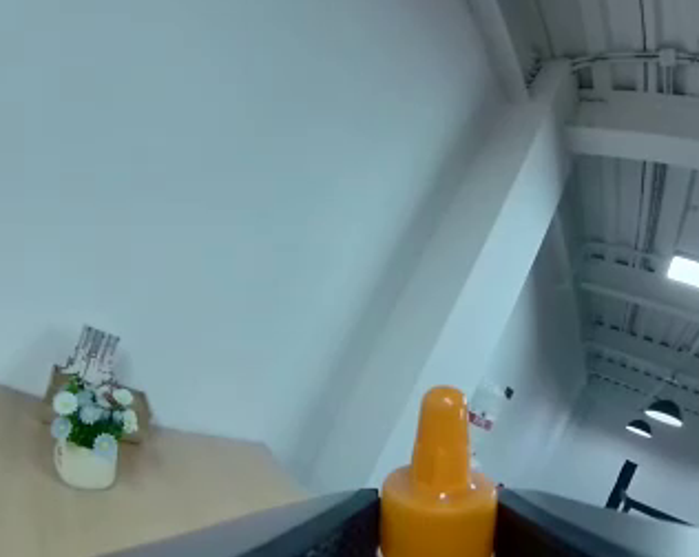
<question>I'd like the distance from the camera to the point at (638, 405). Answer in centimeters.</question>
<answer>Somewhere near 311.0 cm.</answer>
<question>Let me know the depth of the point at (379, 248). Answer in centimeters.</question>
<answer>The depth is 119.7 cm.</answer>
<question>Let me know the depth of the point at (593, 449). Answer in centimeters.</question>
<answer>320.8 cm.</answer>
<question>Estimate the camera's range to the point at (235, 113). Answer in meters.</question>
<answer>Its depth is about 0.794 m.</answer>
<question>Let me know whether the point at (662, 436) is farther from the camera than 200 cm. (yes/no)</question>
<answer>yes</answer>
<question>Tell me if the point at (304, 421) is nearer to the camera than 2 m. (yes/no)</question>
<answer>yes</answer>
